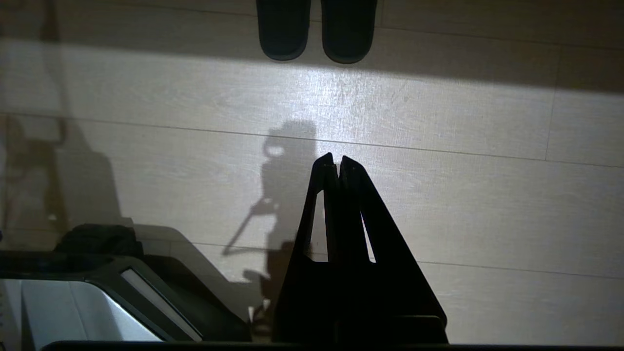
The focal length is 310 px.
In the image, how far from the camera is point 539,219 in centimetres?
54.5

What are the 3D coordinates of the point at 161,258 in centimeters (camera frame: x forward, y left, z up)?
(54.8, 26.6, -14.4)

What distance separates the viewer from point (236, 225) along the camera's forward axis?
1.782 ft

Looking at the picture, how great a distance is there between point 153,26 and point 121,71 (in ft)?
0.302

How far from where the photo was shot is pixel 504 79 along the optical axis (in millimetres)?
526

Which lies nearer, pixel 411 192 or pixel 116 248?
pixel 116 248

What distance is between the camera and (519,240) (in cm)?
54.8

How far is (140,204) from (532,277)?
0.701m

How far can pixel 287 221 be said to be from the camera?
544 mm

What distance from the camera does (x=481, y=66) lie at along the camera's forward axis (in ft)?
1.719

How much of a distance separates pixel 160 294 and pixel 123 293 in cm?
5.4

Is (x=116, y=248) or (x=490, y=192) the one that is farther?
(x=490, y=192)

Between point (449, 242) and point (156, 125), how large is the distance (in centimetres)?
54.1

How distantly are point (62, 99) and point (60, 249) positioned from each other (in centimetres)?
26.5

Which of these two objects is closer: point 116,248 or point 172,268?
point 116,248

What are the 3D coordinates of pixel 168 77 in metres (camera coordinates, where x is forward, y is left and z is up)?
(0.524, 0.242, 0.164)

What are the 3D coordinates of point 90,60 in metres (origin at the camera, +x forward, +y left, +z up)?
(0.520, 0.372, 0.192)

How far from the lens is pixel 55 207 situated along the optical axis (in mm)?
538

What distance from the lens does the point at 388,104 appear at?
529 millimetres

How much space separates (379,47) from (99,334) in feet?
1.754

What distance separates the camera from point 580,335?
563 millimetres
